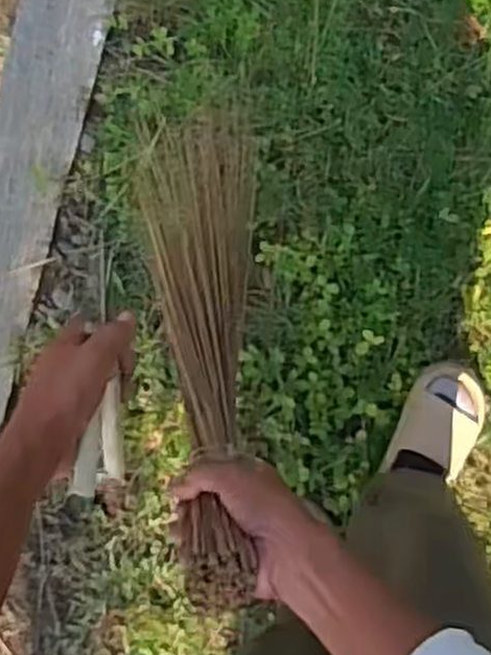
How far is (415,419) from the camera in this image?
1122 mm

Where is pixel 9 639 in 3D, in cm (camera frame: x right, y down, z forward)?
(-35.1, 46.5, 131.0)

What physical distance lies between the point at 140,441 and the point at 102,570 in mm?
198

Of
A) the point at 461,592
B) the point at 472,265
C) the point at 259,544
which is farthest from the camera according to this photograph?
the point at 472,265

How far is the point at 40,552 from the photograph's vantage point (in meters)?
1.293

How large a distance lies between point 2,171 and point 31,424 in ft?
2.743

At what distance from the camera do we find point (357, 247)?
45.98 inches

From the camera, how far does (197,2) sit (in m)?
1.170

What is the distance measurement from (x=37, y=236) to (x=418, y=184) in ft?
1.895

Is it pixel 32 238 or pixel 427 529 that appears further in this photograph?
pixel 32 238

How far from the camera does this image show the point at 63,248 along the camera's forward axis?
1.245 meters

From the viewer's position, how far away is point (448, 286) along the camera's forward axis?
115.8 centimetres

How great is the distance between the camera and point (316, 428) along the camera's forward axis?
47.13 inches

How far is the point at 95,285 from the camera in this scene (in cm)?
123.8

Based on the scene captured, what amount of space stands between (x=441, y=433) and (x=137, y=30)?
2.397 feet

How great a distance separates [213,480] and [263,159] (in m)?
0.702

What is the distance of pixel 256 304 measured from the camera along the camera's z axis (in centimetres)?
122.2

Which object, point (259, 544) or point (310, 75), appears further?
point (310, 75)

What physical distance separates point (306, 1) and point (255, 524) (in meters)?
0.866

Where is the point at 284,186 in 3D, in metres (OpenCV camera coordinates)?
(0.057, -0.207, 1.179)

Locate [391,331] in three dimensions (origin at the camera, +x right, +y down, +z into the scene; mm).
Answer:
(213, 6, 1182)

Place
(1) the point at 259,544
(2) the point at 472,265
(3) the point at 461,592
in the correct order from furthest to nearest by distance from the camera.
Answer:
(2) the point at 472,265 → (3) the point at 461,592 → (1) the point at 259,544

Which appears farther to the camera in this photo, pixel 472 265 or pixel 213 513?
pixel 472 265
